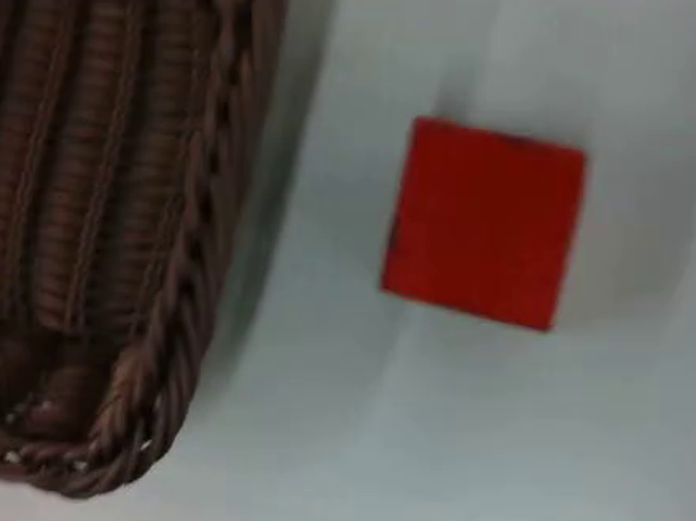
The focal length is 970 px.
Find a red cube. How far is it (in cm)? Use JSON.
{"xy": [484, 222], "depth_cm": 26.0}
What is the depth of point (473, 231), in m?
0.261
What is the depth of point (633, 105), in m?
0.299
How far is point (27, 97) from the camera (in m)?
0.318
